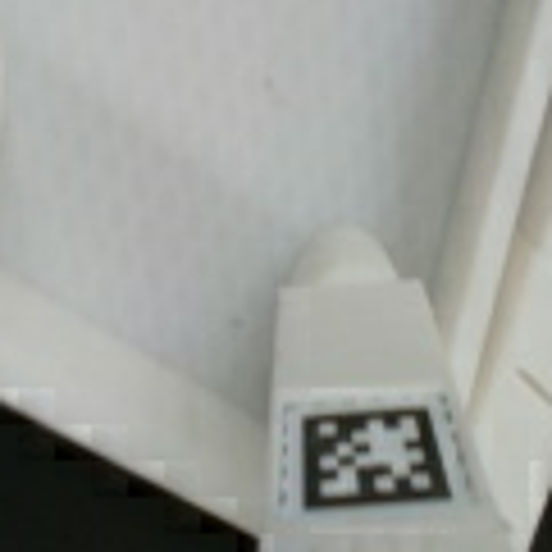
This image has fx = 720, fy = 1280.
Q: How far from the camera would you say pixel 29,157 is in centimeters? Answer in JSON.
A: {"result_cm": 18.1}
Q: Report the depth value at pixel 225,458. [centimeters] Answer in JSON.
A: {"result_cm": 16.7}
Q: Report the depth value at pixel 508,93. [centimeters] Answer in JSON.
A: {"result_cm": 15.7}
Q: So how far away from us is pixel 504,399 in this picture in centimeters? Answer in JSON.
A: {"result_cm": 16.0}
Q: Out of pixel 362,276 and pixel 412,298, which one is the farther away? Answer in JSON.
A: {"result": "pixel 362,276"}
Q: Please tell me the depth of pixel 148,545 as seen from the camera. [centimeters] Answer in JSON.
A: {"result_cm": 19.7}
Q: How far do you reckon pixel 148,545 is from pixel 412,298 in centimeters? Answer in JSON.
A: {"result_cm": 10.0}
Q: Pixel 29,157 from pixel 504,399, distance in centimeters? Answer in JSON.
A: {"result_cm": 11.7}
